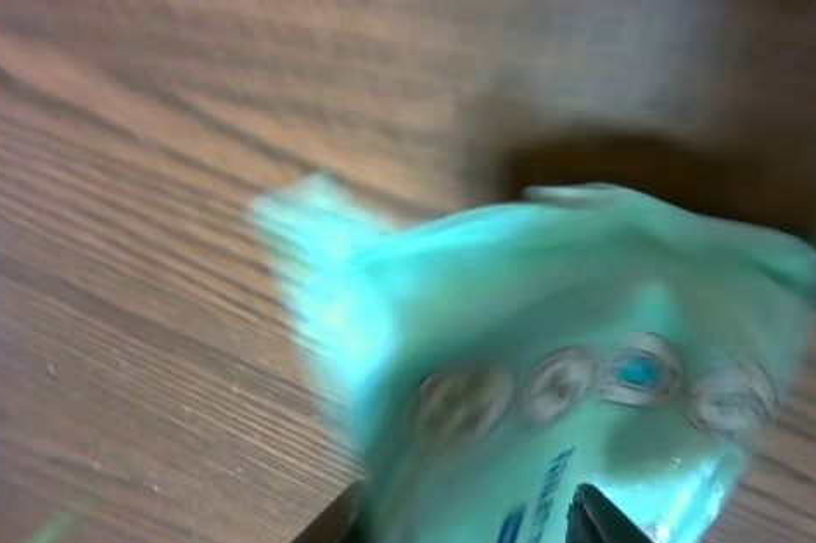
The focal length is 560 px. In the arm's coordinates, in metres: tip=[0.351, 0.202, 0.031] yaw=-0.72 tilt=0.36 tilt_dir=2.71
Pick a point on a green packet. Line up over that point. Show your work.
Green packet: at (554, 338)
Spot straight below the gripper: (484, 480)
Gap right in the image: about 0.008 m
Gap up in the image: about 0.024 m
Image right, in the arm's axes = (cos(yaw), sin(yaw)) = (cos(-0.72), sin(-0.72)) = (0.752, -0.659)
Image up, in the arm's axes = (-sin(yaw), cos(yaw)) = (0.659, 0.752)
Move = gap right * image right + gap up * image up = 0.008 * (0.752, -0.659) + 0.024 * (0.659, 0.752) = (0.022, 0.013) m
New position = tip + move = (0.351, 0.202) + (0.022, 0.013) = (0.373, 0.215) m
Distance to move = sqrt(0.022^2 + 0.013^2) = 0.026 m
Already lined up (within 0.02 m)? 0.026 >= 0.02, so no
